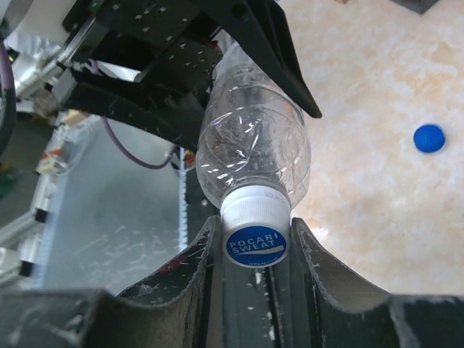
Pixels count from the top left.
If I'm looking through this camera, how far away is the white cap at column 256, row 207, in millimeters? Roughly 134 millimeters.
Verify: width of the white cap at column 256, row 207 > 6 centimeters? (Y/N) N
